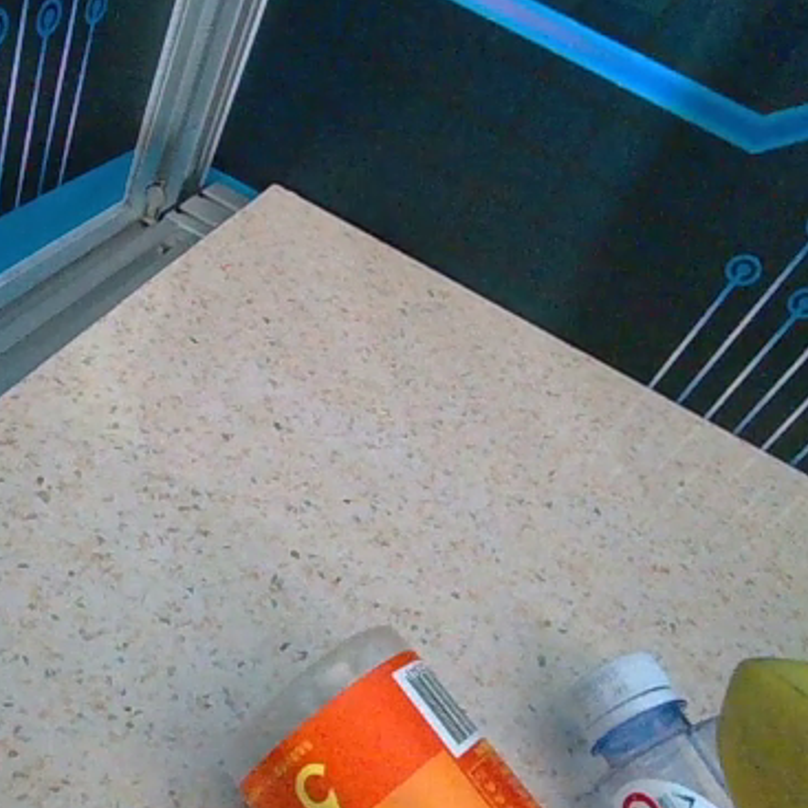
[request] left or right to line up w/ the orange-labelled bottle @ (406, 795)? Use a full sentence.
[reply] In the photo, the orange-labelled bottle @ (406, 795) is found to the right of the gripper.
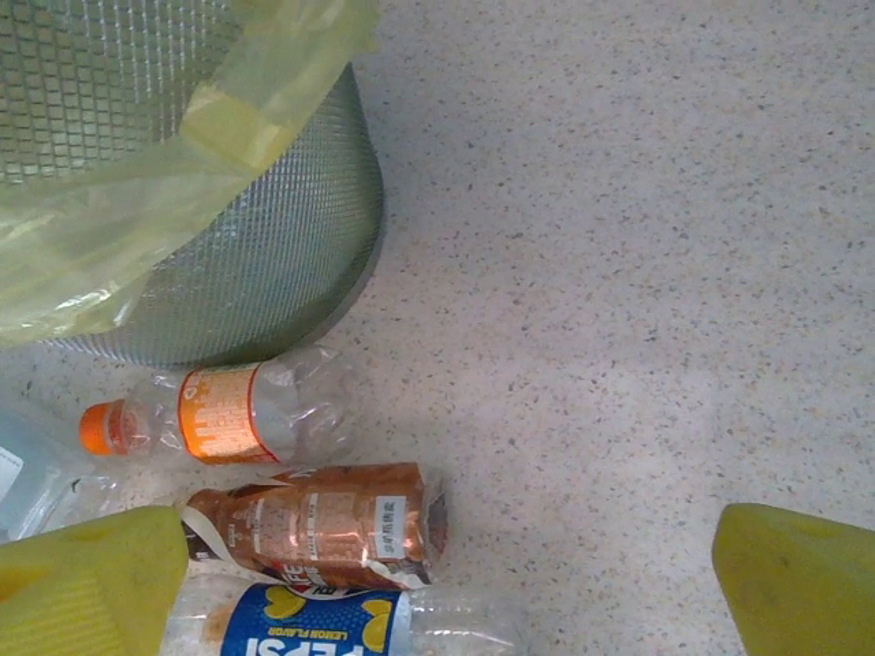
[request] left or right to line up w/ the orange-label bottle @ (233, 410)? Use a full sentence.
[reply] In the photo, the orange-label bottle @ (233, 410) is found to the left of the gripper.
